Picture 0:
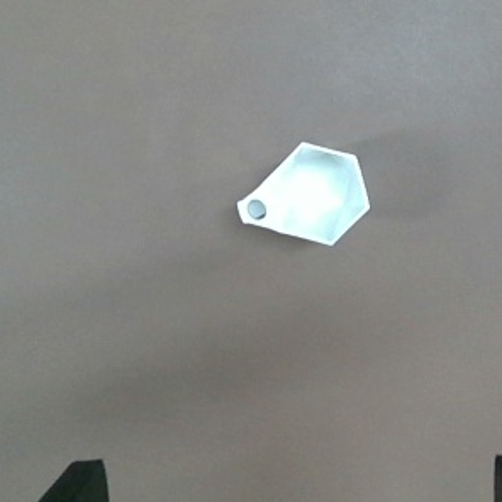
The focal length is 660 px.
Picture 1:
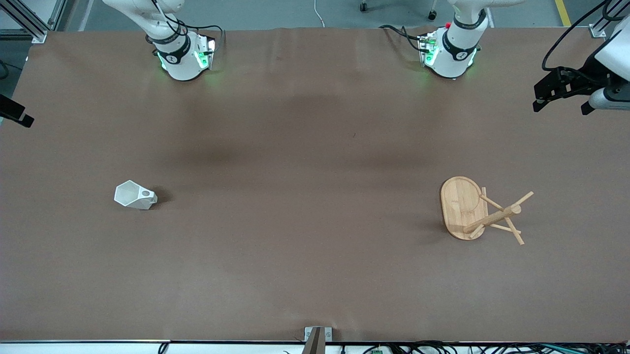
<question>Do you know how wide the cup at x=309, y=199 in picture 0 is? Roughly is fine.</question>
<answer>Around 96 millimeters</answer>
